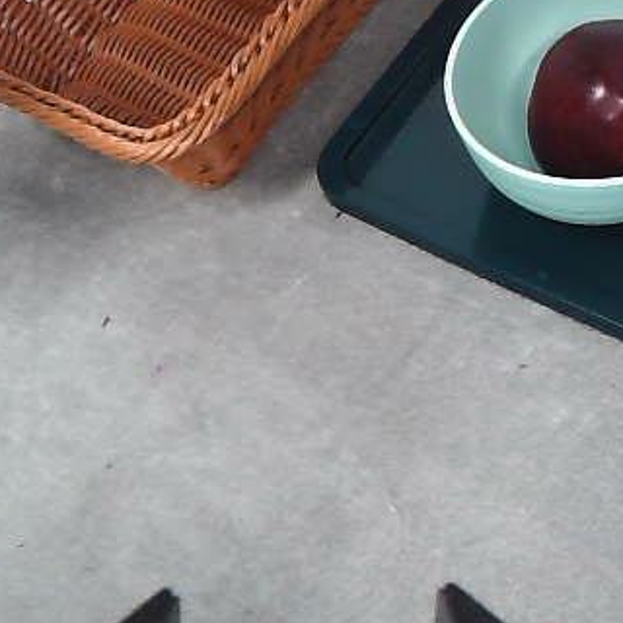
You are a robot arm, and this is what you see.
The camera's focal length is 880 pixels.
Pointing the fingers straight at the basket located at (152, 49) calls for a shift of 8.3cm to the left and 8.0cm up.
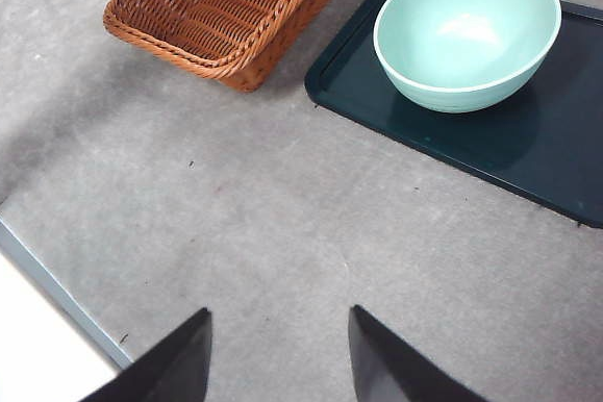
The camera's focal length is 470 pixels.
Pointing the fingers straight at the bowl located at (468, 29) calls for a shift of 15.0cm to the right and 7.0cm up.
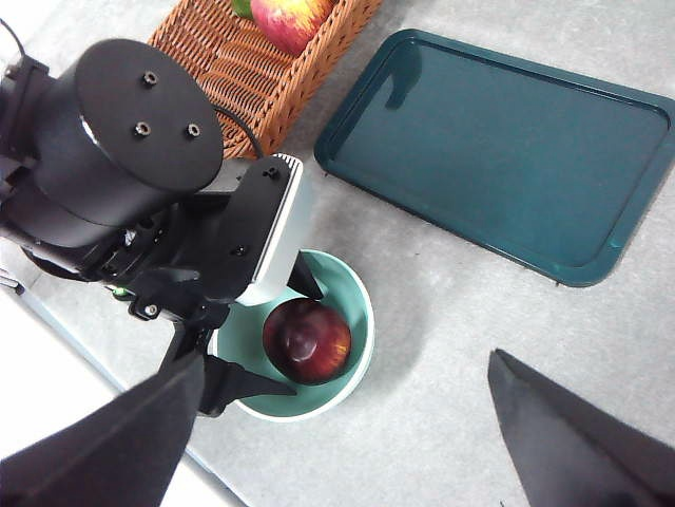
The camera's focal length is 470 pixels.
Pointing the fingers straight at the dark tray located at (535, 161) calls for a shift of 14.8cm to the right and 0.3cm up.
